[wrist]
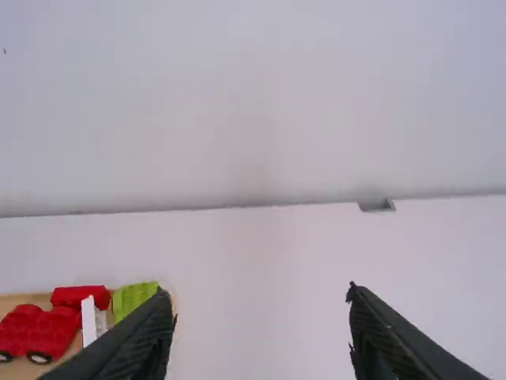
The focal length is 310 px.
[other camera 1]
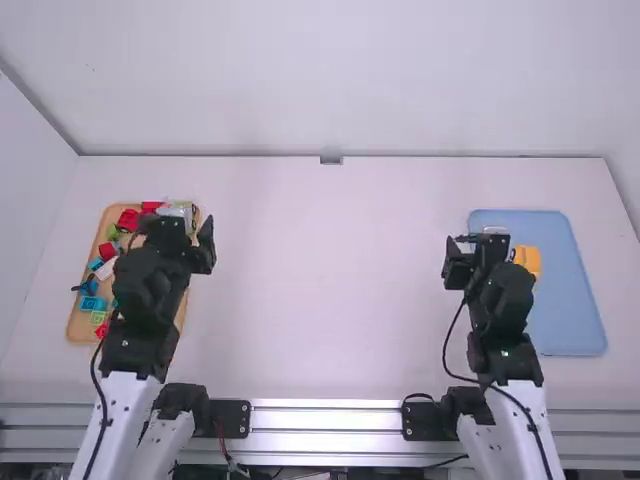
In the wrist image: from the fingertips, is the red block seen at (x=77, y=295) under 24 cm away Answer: No
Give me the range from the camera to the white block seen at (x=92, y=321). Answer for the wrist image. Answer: Depth: 36.0 cm.
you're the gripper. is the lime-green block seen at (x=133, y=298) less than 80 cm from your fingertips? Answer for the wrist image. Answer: Yes
